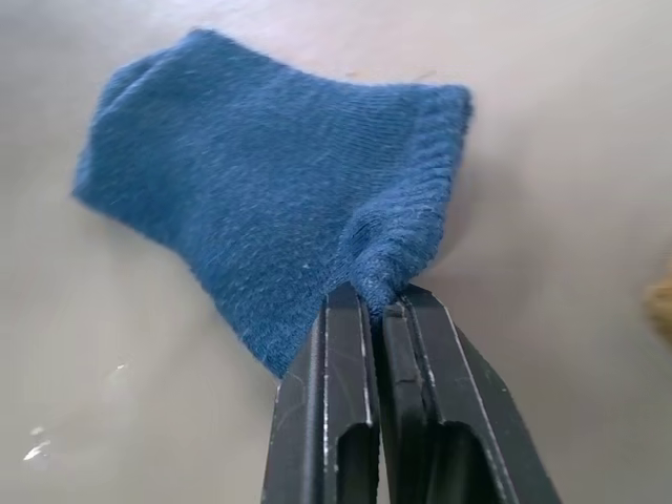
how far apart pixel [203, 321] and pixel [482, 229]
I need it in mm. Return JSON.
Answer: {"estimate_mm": 91}
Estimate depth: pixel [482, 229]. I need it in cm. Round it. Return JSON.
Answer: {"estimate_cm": 12}
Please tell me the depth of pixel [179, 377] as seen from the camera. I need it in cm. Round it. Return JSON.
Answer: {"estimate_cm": 13}
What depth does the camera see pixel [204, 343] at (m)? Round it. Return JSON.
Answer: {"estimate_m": 0.13}
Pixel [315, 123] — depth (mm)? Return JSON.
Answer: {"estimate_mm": 135}
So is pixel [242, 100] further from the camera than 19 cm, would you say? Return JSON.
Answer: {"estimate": false}
